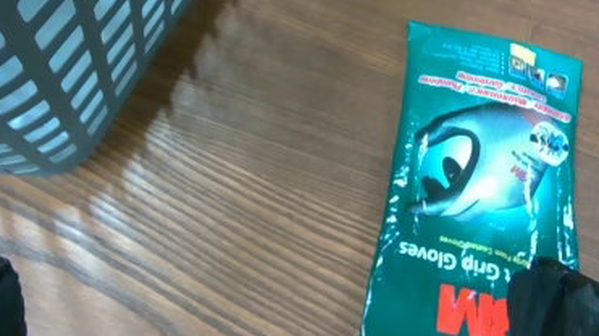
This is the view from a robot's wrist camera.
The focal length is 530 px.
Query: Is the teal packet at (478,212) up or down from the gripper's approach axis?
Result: Move down.
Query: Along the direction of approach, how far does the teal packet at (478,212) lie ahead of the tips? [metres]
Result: 0.213 metres ahead.
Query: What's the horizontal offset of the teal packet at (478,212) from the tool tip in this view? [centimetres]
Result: Something like 13.8 centimetres to the right.
